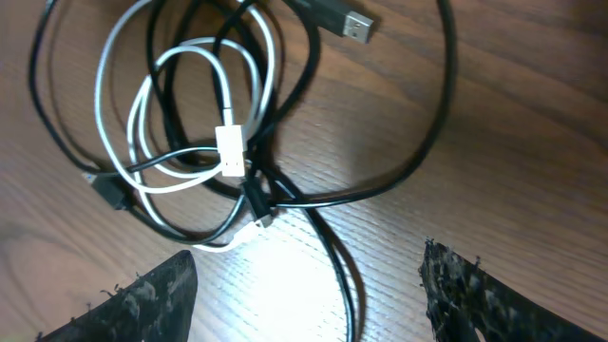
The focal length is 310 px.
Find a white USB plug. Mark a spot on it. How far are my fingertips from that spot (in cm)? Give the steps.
Where the fingertips would meet: at (300, 282), depth: about 9.5 cm
White USB plug: at (231, 139), depth: about 15.5 cm
Forward = object depth - fingertip depth = 15.5 - 9.5 = 6.0 cm
Right of the fingertips: about -3.5 cm
Down from the fingertips: about -5.0 cm
Straight-line distance = sqrt(forward^2 + right^2 + down^2) = sqrt(6.0^2 + (-3.5)^2 + (-5.0)^2) = 8.6 cm
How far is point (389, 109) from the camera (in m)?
0.15
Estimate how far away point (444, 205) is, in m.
0.15
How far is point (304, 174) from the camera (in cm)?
17.0
